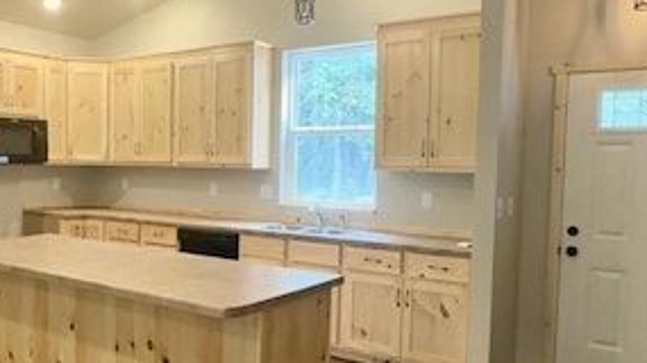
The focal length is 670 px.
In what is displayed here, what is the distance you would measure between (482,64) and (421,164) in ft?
2.81

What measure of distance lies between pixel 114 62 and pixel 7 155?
1378 millimetres

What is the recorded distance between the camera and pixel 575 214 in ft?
15.2

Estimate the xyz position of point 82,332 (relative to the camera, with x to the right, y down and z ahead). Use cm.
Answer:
(-117, 74, 310)

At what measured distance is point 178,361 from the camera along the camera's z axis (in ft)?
9.24

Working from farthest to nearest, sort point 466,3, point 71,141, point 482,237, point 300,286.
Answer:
point 71,141 → point 466,3 → point 482,237 → point 300,286

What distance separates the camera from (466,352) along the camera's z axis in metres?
4.30

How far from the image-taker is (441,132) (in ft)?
15.3

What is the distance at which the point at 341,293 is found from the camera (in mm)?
4783

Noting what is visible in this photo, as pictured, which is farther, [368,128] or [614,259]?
[368,128]

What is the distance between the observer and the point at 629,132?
14.8 feet

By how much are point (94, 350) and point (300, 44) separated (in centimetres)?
326

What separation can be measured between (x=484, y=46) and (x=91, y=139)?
3.76m

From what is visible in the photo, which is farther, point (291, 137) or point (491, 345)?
point (291, 137)

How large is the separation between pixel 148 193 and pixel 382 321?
2893 mm

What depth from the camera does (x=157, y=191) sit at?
6356mm

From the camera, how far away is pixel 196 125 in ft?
18.8

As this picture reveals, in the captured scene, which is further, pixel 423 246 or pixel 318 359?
pixel 423 246

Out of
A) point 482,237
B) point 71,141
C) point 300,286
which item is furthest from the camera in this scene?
point 71,141

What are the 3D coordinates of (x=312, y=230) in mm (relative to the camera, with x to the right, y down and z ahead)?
(-109, 373, 5140)

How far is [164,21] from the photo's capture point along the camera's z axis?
20.3 ft

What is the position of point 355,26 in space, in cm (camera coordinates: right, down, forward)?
(21, -118, 527)

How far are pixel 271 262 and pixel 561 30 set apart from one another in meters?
2.46
